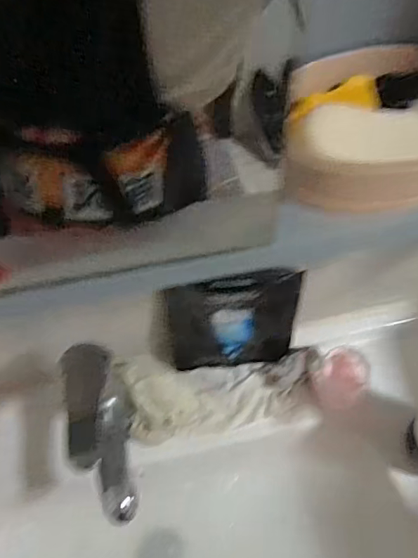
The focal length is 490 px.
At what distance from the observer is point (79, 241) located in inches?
26.67

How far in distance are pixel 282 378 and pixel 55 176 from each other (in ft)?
1.199

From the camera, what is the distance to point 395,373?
1.934 ft

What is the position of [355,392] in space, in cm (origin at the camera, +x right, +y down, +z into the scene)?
(16.3, 13.1, 52.6)

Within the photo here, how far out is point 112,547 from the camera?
0.558 metres

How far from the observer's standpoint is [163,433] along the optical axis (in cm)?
51.9

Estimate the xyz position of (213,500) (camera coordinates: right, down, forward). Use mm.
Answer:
(6, 289, 592)

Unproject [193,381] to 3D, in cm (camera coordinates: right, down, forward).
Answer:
(-1.7, 12.3, 55.0)

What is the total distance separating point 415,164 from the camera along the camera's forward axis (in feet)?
0.901

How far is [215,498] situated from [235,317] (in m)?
0.262

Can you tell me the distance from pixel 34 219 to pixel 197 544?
0.460 metres

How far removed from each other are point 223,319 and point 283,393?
128 millimetres

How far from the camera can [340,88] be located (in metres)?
0.315

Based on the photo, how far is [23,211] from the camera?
64.5cm

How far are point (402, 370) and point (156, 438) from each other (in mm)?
313

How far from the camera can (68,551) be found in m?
0.540

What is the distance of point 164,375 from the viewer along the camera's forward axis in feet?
1.770
